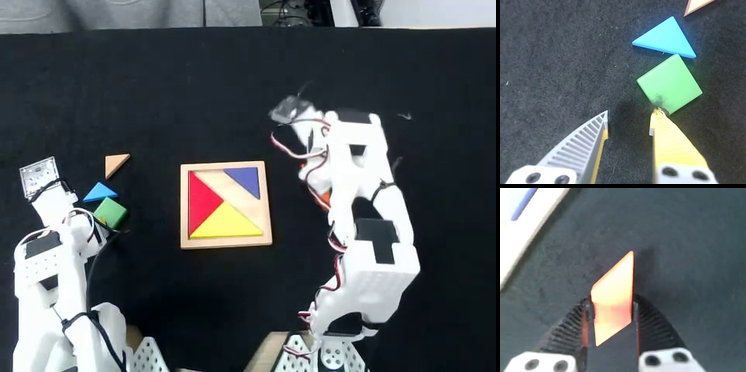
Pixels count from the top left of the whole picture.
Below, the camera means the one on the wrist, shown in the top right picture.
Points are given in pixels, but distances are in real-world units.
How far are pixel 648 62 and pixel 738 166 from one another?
0.363 ft

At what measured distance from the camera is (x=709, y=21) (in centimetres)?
13.0

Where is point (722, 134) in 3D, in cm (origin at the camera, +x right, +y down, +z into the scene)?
(8.1, 3.5, 13.7)

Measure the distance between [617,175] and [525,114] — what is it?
0.281 ft

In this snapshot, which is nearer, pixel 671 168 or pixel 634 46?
pixel 671 168

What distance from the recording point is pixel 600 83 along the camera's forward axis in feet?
0.436

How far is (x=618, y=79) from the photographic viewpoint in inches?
5.22

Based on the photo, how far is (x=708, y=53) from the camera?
0.132 meters

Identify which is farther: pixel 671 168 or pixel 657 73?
pixel 657 73

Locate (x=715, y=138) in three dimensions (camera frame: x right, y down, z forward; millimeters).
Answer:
(75, 38, 137)

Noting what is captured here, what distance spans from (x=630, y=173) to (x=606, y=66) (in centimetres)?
8.7

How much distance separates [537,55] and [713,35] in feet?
0.434

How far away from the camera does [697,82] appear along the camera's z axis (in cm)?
13.4

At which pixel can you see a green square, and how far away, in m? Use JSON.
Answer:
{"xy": [669, 84], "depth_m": 0.127}

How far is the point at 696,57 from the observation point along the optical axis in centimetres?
13.2

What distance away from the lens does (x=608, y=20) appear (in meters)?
0.129

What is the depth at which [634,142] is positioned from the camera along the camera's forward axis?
137 mm

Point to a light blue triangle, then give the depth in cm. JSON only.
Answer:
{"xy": [666, 35], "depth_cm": 12.6}
